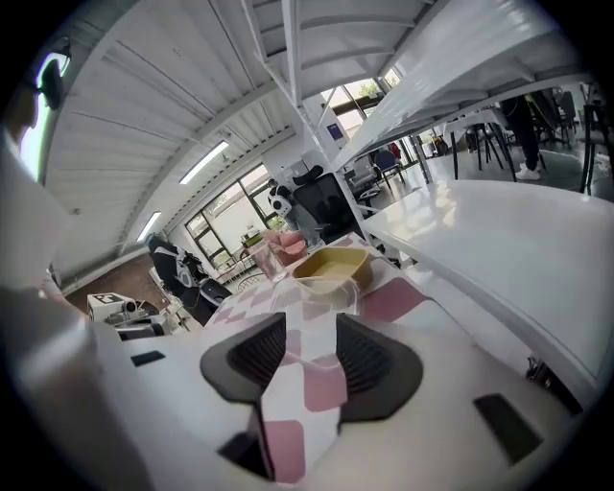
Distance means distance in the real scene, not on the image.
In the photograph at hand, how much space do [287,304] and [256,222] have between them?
4.190 metres

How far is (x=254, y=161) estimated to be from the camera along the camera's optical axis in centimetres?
360.5

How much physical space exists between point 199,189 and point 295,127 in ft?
10.402

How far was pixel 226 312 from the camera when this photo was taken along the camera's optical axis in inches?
16.97

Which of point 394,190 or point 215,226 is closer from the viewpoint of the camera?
point 394,190

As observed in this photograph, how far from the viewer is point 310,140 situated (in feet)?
10.956

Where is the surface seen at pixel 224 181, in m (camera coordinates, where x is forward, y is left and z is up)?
(3.658, 2.456, 1.814)

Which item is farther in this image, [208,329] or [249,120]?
[249,120]

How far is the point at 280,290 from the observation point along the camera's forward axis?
38.3 cm

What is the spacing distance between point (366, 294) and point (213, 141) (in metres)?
3.433

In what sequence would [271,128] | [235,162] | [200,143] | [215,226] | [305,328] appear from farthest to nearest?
[215,226]
[235,162]
[271,128]
[200,143]
[305,328]

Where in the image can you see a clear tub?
[317,300]

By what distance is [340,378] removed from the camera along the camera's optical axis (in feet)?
0.397

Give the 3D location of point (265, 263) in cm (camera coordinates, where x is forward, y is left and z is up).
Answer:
(42.3, 13.2, -5.6)

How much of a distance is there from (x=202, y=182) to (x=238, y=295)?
430.3cm

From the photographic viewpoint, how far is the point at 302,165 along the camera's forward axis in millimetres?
3269

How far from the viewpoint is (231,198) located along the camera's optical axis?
3924 mm

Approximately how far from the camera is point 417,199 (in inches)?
24.47
